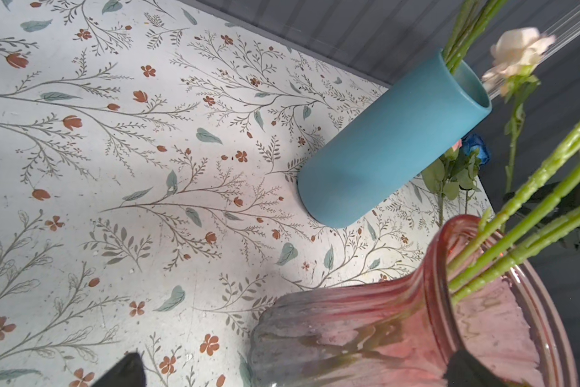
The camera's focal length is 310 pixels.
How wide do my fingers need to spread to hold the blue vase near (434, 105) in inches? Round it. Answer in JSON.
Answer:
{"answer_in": 3}
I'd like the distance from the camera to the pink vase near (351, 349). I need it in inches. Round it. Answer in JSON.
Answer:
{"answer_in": 8}
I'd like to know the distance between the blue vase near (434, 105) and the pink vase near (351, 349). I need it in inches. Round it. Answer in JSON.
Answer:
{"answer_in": 8}
